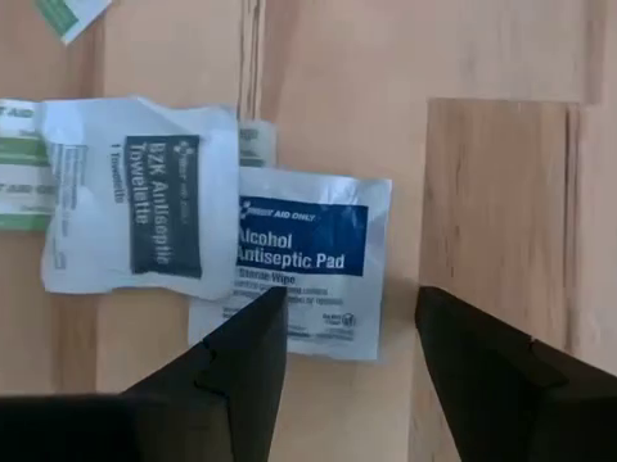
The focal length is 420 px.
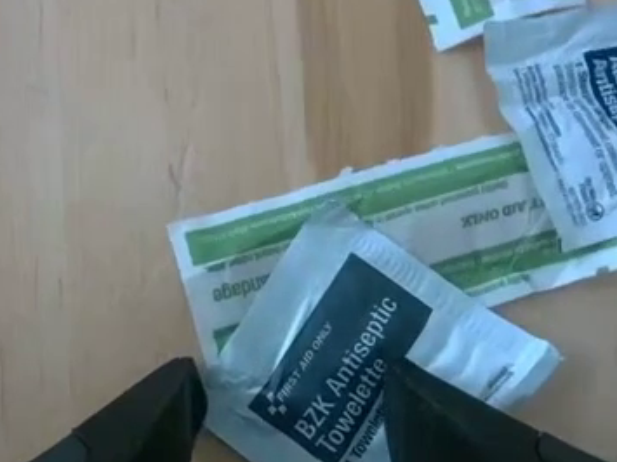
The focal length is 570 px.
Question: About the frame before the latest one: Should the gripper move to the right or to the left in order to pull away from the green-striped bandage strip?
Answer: Right

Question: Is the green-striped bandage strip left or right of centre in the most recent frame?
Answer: Right

